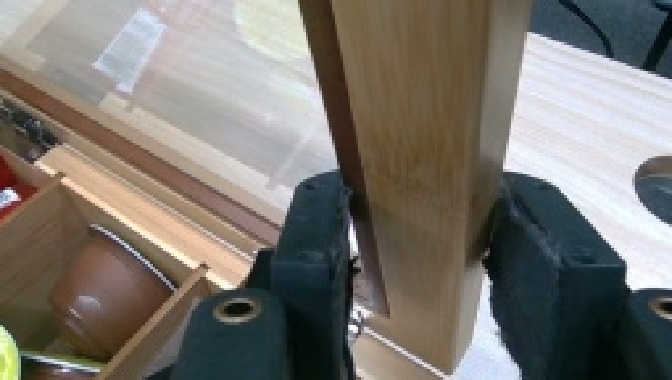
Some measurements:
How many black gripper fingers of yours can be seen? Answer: Two black gripper fingers can be seen.
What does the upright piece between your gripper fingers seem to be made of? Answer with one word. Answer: Wood
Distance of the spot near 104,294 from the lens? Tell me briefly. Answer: Looks like 7.9 inches.
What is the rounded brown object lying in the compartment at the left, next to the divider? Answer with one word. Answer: Bowl
